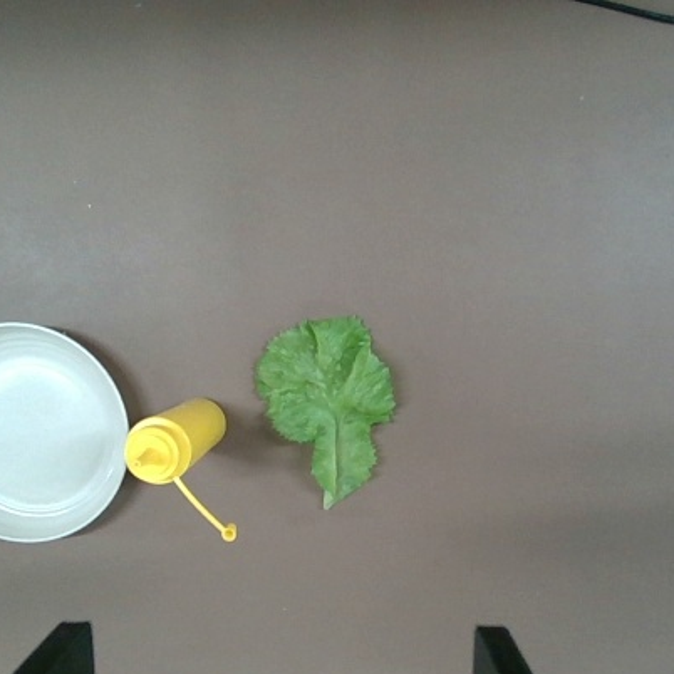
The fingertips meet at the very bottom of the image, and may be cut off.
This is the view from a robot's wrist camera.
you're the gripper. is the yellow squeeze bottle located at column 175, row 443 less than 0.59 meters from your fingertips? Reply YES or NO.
YES.
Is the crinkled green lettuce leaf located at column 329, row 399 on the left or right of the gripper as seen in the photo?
right
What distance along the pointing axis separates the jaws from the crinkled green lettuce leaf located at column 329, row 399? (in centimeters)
40.8
